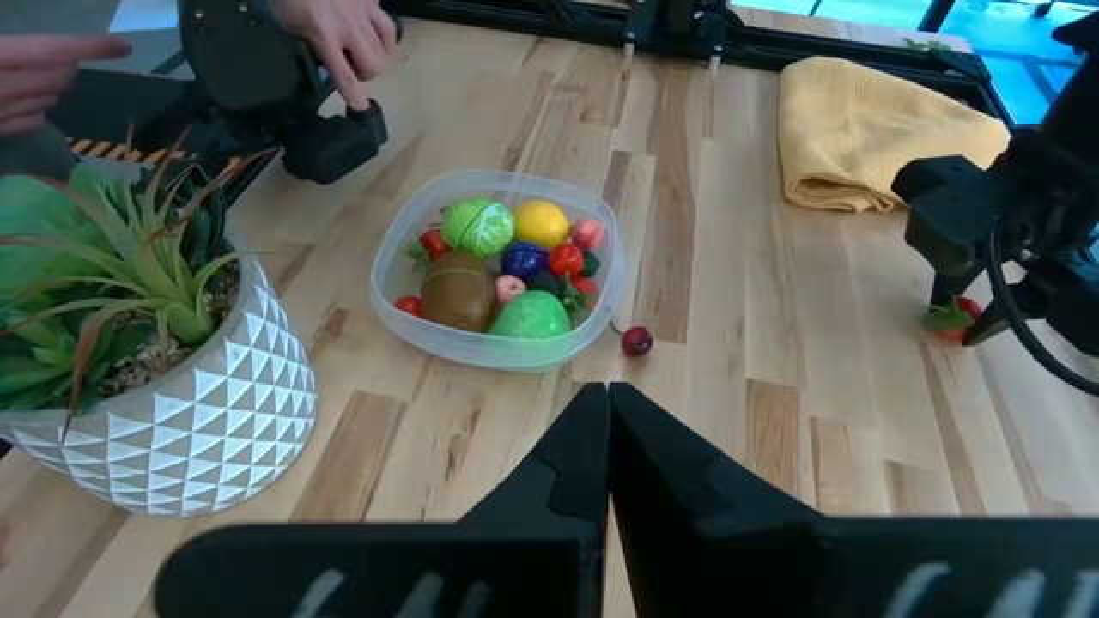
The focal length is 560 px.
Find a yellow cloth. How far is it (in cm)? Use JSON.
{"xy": [864, 121], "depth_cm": 56.1}
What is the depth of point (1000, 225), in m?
0.336
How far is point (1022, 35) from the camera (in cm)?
294.5
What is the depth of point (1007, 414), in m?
0.387
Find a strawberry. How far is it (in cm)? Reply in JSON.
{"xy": [948, 320], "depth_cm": 42.6}
